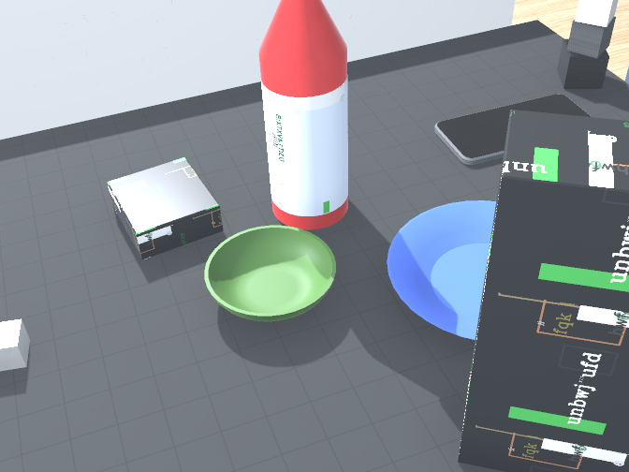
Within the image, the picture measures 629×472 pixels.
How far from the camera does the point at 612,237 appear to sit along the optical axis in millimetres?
349

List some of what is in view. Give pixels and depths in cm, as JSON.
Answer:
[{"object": "bowl", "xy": [270, 272], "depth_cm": 62.3}, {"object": "block", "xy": [590, 38], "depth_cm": 78.9}, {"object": "cube", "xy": [581, 69], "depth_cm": 81.2}]

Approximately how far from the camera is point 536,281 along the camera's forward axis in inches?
14.84

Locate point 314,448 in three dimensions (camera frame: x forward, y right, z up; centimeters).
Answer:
(50.2, 0.0, -13.8)

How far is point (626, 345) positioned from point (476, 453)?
133 mm

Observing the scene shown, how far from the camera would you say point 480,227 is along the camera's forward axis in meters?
0.647

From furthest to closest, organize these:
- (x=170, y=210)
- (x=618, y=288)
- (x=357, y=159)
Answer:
1. (x=357, y=159)
2. (x=170, y=210)
3. (x=618, y=288)

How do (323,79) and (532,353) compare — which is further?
(323,79)

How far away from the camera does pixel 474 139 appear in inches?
29.51

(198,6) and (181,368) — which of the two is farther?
(198,6)

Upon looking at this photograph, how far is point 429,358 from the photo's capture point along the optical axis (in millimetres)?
556

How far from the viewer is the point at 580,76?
817mm

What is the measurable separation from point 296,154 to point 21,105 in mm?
399

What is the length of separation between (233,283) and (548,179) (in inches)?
12.84

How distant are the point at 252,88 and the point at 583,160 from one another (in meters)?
0.556

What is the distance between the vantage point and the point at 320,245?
0.617 m

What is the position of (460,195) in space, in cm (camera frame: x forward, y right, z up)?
(69.7, 13.2, 3.7)

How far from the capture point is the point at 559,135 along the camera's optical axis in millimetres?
366
